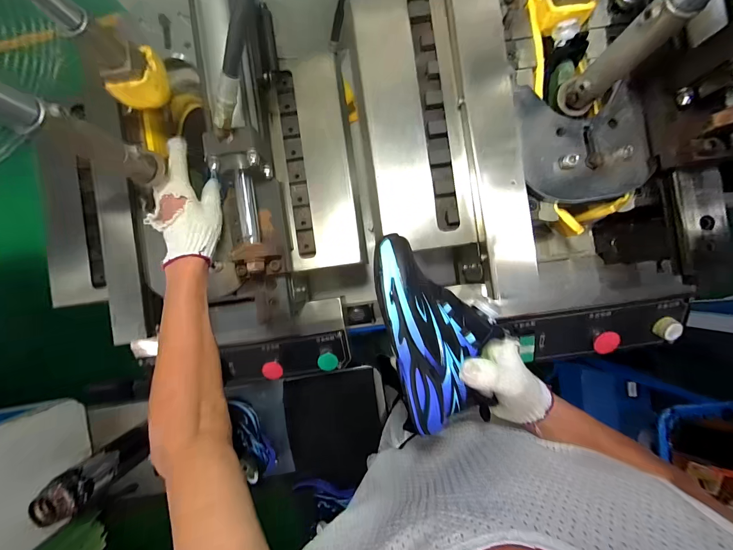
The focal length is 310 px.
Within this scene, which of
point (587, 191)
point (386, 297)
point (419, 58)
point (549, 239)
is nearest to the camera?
point (386, 297)

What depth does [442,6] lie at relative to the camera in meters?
0.399

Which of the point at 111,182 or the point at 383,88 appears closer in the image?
the point at 383,88

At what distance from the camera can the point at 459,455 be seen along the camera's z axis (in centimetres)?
39.9

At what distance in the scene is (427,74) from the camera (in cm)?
41.6

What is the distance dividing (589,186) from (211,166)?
19.21 inches

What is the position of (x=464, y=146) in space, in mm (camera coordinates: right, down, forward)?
(127, -167, 400)

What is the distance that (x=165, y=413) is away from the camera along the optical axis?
1.126 ft

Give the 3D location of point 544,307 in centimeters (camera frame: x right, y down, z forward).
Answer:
(29.0, 5.3, 50.3)

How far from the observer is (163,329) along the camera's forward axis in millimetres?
391

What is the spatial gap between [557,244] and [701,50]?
25.6 cm

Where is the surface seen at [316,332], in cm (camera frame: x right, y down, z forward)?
(-9.8, 11.2, 60.3)

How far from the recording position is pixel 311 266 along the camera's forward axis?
1.688 ft

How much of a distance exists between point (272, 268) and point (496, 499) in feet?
1.264

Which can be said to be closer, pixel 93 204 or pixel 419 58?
pixel 419 58

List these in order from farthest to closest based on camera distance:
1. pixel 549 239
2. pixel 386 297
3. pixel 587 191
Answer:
pixel 549 239 > pixel 587 191 > pixel 386 297

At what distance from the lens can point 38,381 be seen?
1.548m

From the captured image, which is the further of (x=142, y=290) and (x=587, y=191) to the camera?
(x=142, y=290)

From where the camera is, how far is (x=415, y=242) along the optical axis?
40.3 centimetres

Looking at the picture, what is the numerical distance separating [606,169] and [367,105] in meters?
0.315

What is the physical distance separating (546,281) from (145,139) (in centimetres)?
71.8

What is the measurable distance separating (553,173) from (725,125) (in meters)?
0.155

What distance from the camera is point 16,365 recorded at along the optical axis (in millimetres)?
1550
